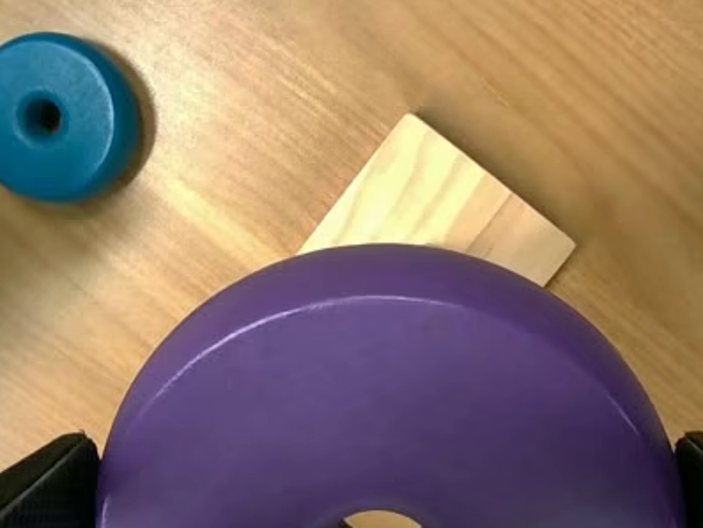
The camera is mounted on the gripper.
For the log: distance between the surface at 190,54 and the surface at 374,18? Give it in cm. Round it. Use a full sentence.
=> The surface at 190,54 and the surface at 374,18 are 8 cm apart.
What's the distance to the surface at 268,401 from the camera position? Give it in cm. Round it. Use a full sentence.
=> The surface at 268,401 appears at a camera distance of 8 cm.
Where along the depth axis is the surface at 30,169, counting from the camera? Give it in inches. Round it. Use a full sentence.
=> The surface at 30,169 lies at roughly 11 in from the camera.
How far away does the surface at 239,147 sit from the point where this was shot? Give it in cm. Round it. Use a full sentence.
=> From the viewpoint of this photo, the surface at 239,147 is 29 cm away.
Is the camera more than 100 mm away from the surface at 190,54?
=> Yes
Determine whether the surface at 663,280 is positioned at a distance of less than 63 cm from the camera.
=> Yes
